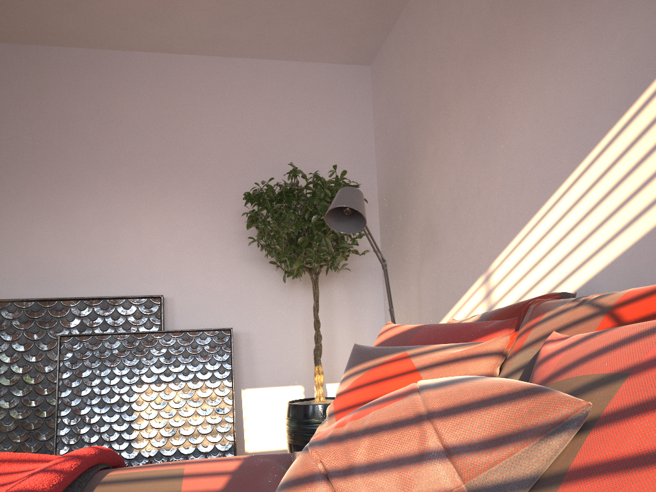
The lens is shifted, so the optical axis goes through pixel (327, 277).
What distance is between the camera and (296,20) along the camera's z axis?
3.56 meters

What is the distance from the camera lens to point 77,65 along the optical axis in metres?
3.75

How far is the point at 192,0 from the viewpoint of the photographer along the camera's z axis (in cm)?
331

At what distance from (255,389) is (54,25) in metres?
2.61

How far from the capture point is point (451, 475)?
891 millimetres

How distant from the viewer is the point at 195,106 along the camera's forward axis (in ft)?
12.8

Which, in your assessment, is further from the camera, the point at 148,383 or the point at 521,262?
the point at 148,383

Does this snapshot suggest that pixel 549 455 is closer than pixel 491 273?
Yes

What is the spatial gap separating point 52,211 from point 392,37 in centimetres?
246

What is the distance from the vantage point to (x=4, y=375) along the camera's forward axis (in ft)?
11.0

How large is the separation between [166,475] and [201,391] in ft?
6.37

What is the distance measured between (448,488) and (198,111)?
351cm

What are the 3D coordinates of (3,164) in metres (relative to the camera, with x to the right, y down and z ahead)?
(-2.05, -0.71, 3.58)

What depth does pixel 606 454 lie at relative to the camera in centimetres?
76

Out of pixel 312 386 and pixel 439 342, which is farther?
pixel 312 386

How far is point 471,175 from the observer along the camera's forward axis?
2.67 meters

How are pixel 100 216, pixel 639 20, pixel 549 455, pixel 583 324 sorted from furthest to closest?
pixel 100 216 > pixel 639 20 > pixel 583 324 > pixel 549 455

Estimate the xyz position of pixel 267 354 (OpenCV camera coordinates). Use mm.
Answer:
(-405, 517, 3792)

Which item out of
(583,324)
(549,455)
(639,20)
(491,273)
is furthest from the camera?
(491,273)

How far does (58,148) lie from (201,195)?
945 mm

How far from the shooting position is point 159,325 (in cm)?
358

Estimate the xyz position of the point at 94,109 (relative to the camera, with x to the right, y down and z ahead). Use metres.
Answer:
(-1.54, -1.10, 3.74)

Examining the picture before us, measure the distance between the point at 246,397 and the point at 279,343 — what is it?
0.41 metres
